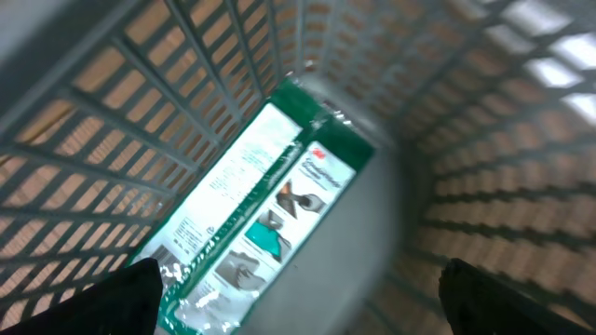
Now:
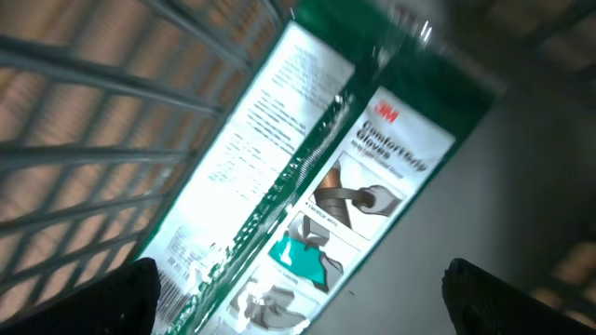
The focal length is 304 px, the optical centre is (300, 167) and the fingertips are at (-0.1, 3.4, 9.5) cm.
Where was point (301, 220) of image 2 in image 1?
[267, 212]
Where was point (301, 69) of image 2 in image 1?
[272, 127]
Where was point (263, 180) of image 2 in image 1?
[245, 188]
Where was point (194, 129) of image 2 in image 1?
[207, 152]
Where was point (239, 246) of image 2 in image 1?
[226, 229]
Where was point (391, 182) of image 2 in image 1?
[320, 193]
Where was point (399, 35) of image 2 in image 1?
[326, 115]
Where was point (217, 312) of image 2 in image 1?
[206, 276]
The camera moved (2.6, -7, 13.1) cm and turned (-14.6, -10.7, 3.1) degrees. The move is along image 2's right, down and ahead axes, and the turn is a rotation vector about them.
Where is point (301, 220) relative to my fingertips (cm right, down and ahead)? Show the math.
In image 1: (267, 212)
Lens distortion: small
Corrected for the turn = (267, 212) rotated by (14.6, 10.7, -3.1) degrees = (325, 134)
Shift in y = 134 − 220 = -86 px
Pixels from centre = 134 − 167 = -33 px
Depth = (focal length × move down − pixels from centre × move ahead) / shift = (304 × (-7) − (-33) × 13.1) / (-86) = (-2128 − (-432.3)) / (-86) = -1695.7 / (-86) = 19.7 cm
Right of the camera = (x − centre x) × depth / focal length = (301 − 300) × 19.7 / 304 = 0.1 cm
Down from the camera = (y − centre y) × depth / focal length = (220 − 167) × 19.7 / 304 = 3.4 cm
From the fingertips = (right, down, depth) − fingertips = (0.1, 3.4, 19.7) − (-0.1, 3.4, 9.5) = (0.2, 0.0, 10.2) cm
Would the fingertips close on that exact spot? no
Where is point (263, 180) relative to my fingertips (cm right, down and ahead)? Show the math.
In image 1: (245, 188)
Lens distortion: small
Corrected for the turn = (245, 188) rotated by (14.6, 10.7, -3.1) degrees = (301, 111)
Shift in y = 111 − 180 = -69 px
Pixels from centre = 111 − 167 = -56 px
Depth = (focal length × move down − pixels from centre × move ahead) / shift = (304 × (-7) − (-56) × 13.1) / (-69) = (-2128 − (-733.6)) / (-69) = -1394.4 / (-69) = 20.2 cm
Right of the camera = (x − centre x) × depth / focal length = (263 − 300) × 20.2 / 304 = -2.5 cm
Down from the camera = (y − centre y) × depth / focal length = (180 − 167) × 20.2 / 304 = 0.9 cm
From the fingertips = (right, down, depth) − fingertips = (-2.5, 0.9, 20.2) − (-0.1, 3.4, 9.5) = (-2.4, -2.5, 10.7) cm
Would the fingertips close on that exact spot? no
